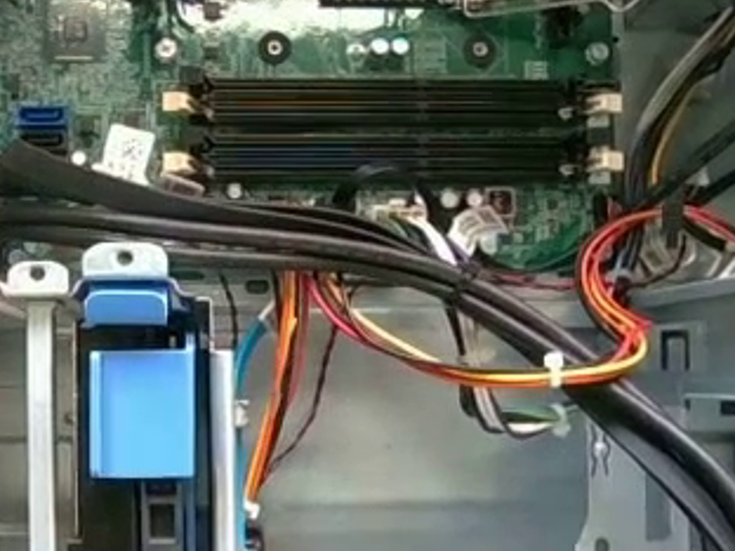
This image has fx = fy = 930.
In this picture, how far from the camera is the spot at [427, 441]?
35.8 cm
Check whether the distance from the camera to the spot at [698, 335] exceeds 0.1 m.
yes
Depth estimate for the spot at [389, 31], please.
35.3 cm
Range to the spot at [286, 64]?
34.5 cm
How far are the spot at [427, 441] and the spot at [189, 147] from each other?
14.1 cm
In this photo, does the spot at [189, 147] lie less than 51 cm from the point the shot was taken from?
yes
